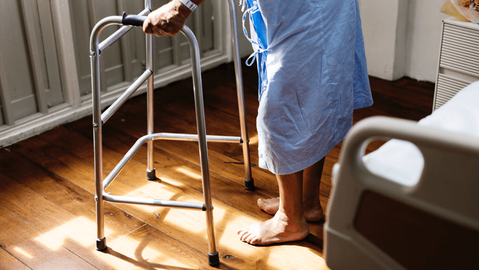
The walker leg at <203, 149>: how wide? 0.02 m.
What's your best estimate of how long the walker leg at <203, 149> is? 0.74 m.
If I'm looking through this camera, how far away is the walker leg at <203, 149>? 2.23 m.
